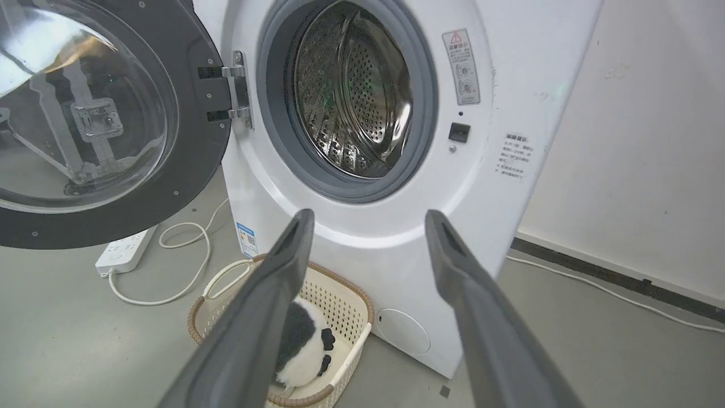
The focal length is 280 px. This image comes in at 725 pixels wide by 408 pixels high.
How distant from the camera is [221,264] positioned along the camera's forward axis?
0.784 metres

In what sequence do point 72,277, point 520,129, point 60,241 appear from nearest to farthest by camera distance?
point 520,129 → point 60,241 → point 72,277

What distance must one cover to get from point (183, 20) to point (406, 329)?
2.097ft

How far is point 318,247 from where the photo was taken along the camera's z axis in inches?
22.29

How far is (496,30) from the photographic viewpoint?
265mm

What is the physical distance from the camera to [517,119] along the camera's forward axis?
0.285m

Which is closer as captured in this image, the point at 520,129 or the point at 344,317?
the point at 520,129

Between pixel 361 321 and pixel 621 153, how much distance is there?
73.0 cm

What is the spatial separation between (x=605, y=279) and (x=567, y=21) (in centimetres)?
84.3

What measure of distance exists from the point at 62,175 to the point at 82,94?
0.121 meters

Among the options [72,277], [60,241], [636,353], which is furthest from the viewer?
[72,277]

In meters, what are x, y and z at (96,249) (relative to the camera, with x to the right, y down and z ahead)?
(-0.804, 0.147, 0.819)

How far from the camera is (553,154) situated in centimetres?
72.9

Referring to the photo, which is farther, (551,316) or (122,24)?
(551,316)

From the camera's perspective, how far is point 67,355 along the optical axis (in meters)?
0.540

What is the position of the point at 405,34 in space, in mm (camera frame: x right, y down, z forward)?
(54, -197, 327)

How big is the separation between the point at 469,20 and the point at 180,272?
33.73 inches

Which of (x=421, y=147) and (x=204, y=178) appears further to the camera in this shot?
(x=204, y=178)

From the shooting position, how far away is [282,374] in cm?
45.4

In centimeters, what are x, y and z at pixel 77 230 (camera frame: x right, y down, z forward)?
(-45.3, 4.9, 42.9)

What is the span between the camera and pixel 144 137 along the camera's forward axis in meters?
0.420

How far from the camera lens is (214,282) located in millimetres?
518

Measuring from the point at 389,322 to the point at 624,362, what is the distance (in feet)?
1.776
